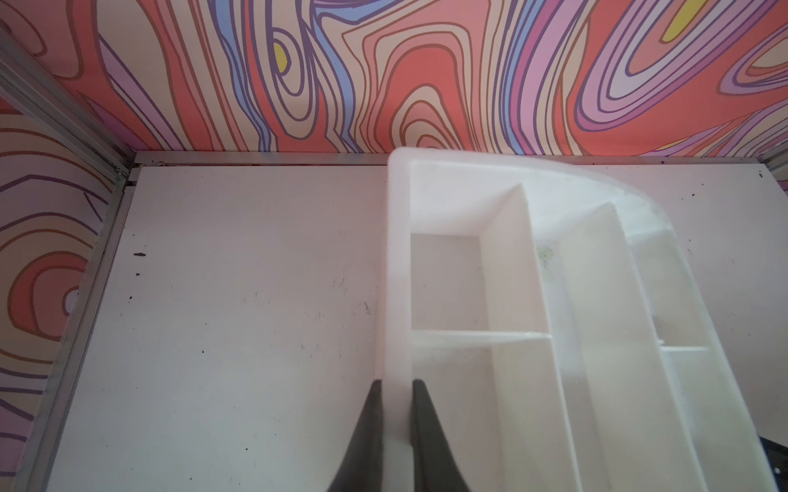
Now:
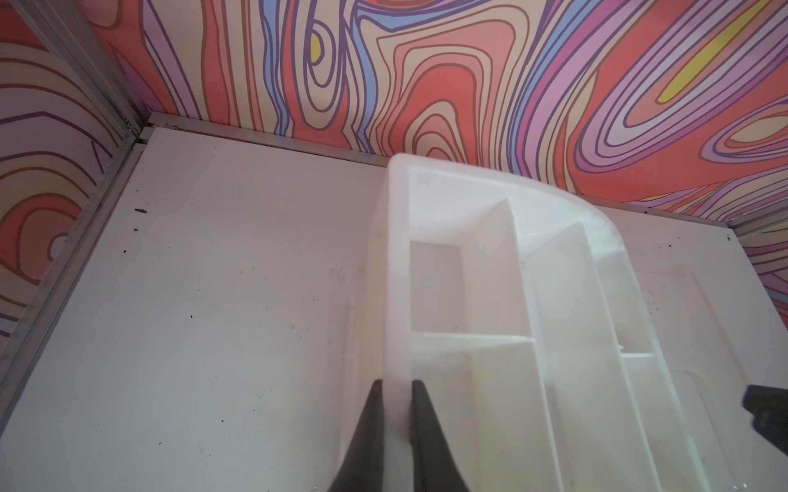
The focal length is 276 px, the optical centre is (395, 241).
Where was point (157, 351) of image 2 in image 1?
[175, 389]
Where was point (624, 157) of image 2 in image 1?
[632, 108]
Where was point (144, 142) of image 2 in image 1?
[133, 183]
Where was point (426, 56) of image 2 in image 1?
[397, 42]
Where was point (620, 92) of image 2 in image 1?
[618, 39]
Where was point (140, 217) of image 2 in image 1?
[140, 260]
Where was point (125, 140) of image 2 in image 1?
[117, 184]
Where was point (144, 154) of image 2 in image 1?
[134, 197]
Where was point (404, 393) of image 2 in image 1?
on the gripper
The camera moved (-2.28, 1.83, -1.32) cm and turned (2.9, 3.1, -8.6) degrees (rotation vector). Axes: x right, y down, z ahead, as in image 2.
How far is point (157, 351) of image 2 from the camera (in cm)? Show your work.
Match in image 1: (175, 389)
Lens distortion: small, but non-square pixels can throw off triangulation
Depth: about 28.9 cm
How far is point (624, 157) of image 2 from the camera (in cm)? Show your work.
Match in image 1: (632, 108)
Lens distortion: small
With the camera's turn undone = (632, 108) rotated by (-2.9, -3.1, 8.6) degrees = (618, 163)
Parallax in x = 618 - 624 = -6 px, too small to triangulate
Depth: about 48.1 cm
